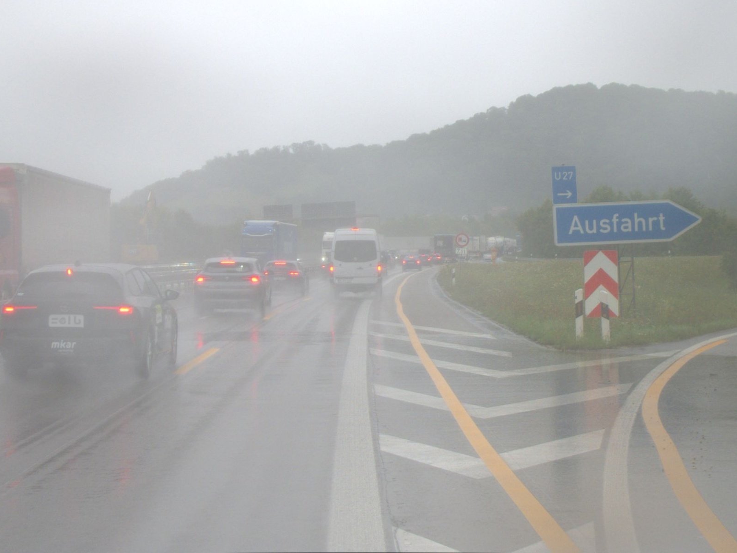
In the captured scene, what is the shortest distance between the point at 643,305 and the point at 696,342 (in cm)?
114

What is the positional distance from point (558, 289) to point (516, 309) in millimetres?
840

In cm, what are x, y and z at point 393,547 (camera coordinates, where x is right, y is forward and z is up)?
(13, 833, -142)

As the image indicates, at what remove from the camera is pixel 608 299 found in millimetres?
28536

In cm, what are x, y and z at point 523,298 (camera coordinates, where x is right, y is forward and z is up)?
(283, 2872, -40)

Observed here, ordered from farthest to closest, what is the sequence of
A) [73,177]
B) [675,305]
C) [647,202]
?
[647,202] > [675,305] > [73,177]

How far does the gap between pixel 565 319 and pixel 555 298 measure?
42cm

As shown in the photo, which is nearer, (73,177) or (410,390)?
(73,177)

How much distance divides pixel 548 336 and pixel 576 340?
534 mm

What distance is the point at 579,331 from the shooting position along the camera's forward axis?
28.6 m

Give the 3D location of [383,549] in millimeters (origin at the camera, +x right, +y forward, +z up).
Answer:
(80, 8369, -1435)

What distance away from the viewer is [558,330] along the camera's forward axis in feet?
94.0

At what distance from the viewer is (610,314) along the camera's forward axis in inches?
1123

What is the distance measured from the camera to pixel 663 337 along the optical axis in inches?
1113

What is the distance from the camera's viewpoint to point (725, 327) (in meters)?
31.2

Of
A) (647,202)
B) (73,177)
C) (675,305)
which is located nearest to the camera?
(73,177)

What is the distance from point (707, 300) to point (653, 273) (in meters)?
1.06

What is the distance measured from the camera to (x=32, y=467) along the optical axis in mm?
17627

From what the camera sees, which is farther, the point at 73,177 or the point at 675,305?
the point at 675,305

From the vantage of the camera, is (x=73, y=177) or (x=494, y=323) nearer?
(x=73, y=177)

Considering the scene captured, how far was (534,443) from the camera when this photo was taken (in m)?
28.6

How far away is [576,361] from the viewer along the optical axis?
2856 centimetres

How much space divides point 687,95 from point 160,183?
13.1 metres
